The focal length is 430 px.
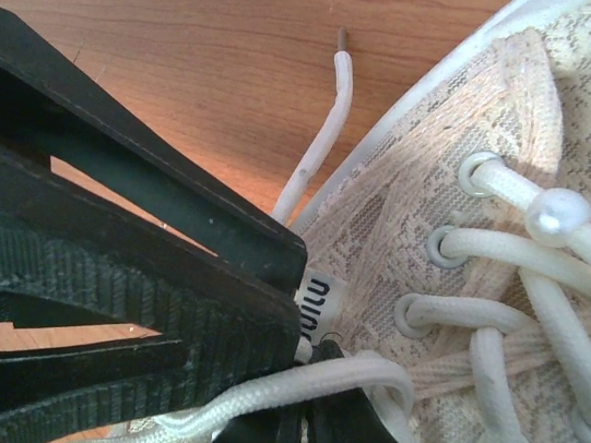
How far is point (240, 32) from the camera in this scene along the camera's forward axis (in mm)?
182

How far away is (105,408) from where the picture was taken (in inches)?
2.49

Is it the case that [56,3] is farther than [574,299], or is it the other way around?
[56,3]

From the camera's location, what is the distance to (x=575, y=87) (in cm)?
7.9

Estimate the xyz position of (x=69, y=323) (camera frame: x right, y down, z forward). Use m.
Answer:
(-0.052, 0.023, 0.098)

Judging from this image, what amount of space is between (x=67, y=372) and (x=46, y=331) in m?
0.190

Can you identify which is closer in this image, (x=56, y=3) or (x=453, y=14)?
(x=453, y=14)

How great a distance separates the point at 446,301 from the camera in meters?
0.080

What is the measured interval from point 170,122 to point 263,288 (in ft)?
0.497

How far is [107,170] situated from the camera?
78 mm

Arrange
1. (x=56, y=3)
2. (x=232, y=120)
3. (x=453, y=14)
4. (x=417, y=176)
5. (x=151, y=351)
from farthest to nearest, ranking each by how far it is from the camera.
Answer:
(x=56, y=3), (x=232, y=120), (x=453, y=14), (x=417, y=176), (x=151, y=351)

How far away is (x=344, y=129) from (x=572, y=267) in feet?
0.314

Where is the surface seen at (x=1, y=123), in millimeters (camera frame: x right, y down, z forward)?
(-52, -17, 76)

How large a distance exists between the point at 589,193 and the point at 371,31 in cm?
9.6

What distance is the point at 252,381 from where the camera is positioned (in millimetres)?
65

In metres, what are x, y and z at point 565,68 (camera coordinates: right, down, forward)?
(0.049, -0.028, 0.076)

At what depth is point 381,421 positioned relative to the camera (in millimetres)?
59

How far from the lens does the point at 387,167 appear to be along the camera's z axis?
91mm

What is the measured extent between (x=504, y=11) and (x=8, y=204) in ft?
0.306

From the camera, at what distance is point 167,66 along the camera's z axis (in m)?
0.204

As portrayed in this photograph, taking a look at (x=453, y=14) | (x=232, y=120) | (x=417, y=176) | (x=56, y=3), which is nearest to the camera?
(x=417, y=176)

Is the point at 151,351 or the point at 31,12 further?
the point at 31,12

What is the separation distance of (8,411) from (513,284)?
3.27 inches
